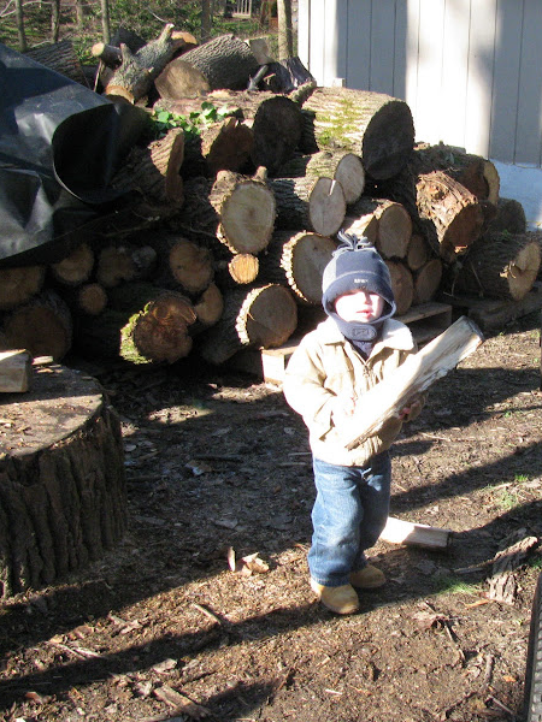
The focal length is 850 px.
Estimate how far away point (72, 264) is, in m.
4.520
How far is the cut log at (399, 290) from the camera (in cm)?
549.2
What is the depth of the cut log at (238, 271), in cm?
484.8
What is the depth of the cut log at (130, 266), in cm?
471.5
